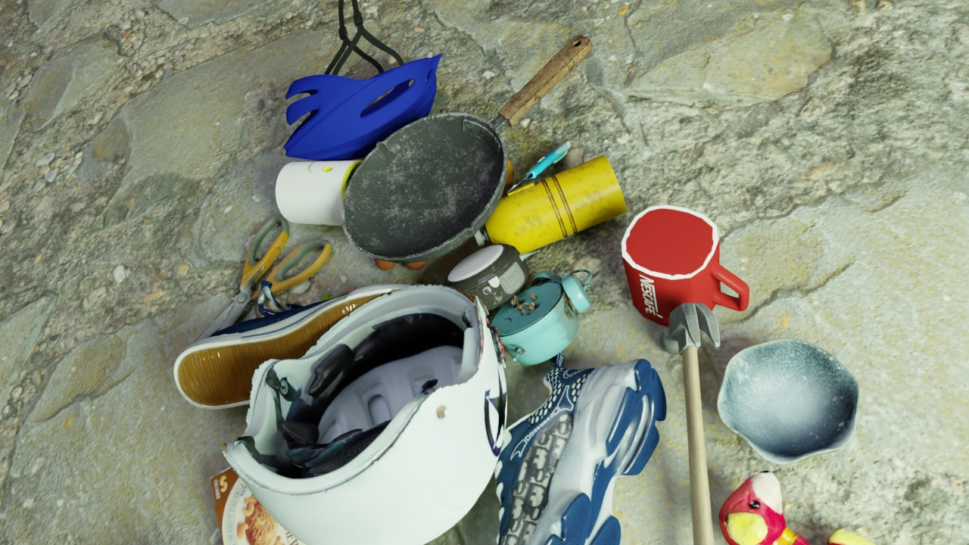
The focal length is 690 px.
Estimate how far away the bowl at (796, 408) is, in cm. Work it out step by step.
Edge pixels: (717, 401), (858, 401)
Physical span ≈ 12.0 cm
Span in the image = 858 - 717 = 141 px
Distance = focal length · physical span / span in the image = 690 · 12.0 / 141 = 58.7 cm
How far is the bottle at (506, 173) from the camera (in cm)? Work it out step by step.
Edge pixels: (432, 115), (505, 192)
Physical span ≈ 13.3 cm
Span in the image = √((505 - 432)² + (192 - 115)²) = 106 px
Distance = focal length · physical span / span in the image = 690 · 13.3 / 106 = 86.6 cm
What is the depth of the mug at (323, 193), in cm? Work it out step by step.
Edge pixels: (281, 214), (361, 160)
Physical span ≈ 12.3 cm
Span in the image = √((361 - 281)² + (214 - 160)²) = 97 px
Distance = focal length · physical span / span in the image = 690 · 12.3 / 97 = 87.5 cm
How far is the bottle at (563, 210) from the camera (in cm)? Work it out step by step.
Edge pixels: (486, 236), (618, 180)
Physical span ≈ 15.9 cm
Span in the image = √((618 - 486)² + (236 - 180)²) = 143 px
Distance = focal length · physical span / span in the image = 690 · 15.9 / 143 = 76.7 cm
